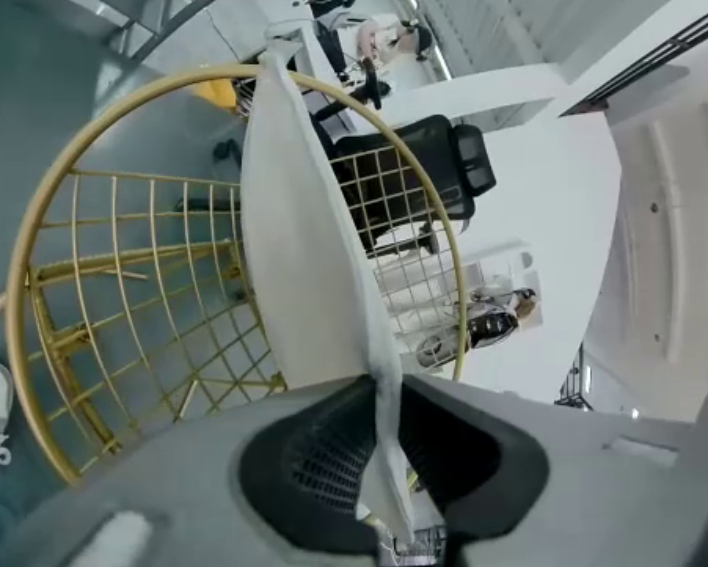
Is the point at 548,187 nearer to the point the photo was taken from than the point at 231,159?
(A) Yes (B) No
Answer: (B) No
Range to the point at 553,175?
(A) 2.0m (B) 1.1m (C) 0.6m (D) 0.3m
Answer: (A) 2.0m
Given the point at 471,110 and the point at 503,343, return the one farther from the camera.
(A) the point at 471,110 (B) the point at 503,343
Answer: (B) the point at 503,343
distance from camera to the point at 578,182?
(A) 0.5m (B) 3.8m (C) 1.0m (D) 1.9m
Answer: (D) 1.9m
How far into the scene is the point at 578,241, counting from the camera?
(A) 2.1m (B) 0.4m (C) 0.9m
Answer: (A) 2.1m
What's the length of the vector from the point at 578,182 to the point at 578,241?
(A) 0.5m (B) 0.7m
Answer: (B) 0.7m
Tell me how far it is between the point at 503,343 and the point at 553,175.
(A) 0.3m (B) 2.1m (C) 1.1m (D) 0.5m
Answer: (B) 2.1m
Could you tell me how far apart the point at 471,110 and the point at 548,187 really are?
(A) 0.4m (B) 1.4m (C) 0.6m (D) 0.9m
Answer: (B) 1.4m
